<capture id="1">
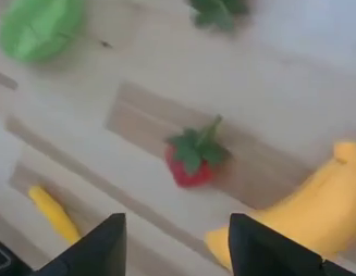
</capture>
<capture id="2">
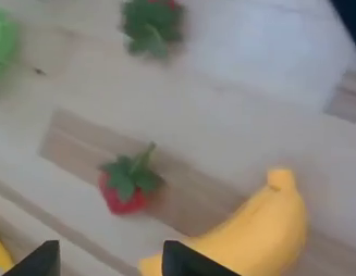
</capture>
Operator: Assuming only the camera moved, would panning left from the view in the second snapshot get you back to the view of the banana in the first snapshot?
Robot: yes
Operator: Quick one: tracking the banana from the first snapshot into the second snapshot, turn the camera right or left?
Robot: left
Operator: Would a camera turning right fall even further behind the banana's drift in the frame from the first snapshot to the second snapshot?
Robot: yes
